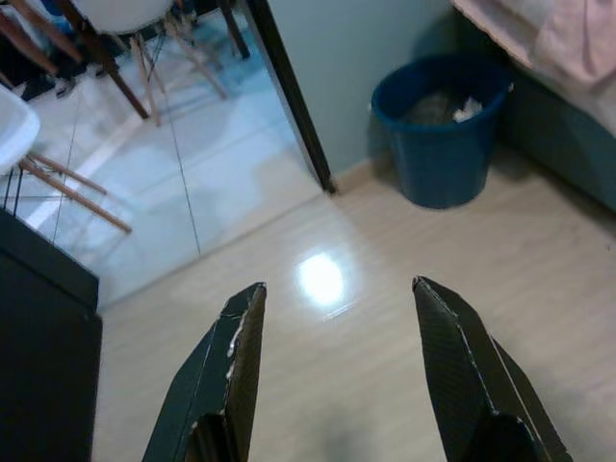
Edge to edge, the blue bin spans 272 mm.
The blue bin sits 867 mm from the camera.
